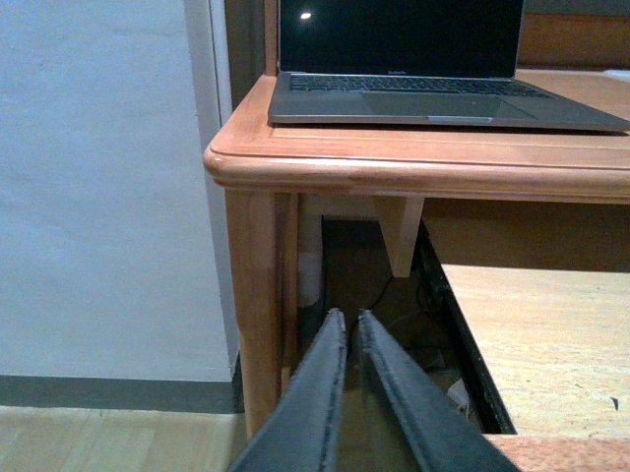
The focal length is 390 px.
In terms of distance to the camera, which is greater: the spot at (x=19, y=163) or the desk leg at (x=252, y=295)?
The spot at (x=19, y=163).
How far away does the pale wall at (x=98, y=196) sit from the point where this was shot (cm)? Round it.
Approximately 62cm.
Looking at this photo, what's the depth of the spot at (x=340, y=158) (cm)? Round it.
Approximately 26cm.
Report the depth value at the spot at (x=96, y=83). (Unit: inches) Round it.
Approximately 21in.
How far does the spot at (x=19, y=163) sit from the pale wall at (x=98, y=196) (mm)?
Approximately 119mm.
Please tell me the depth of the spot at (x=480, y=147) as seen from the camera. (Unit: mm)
Approximately 287mm.
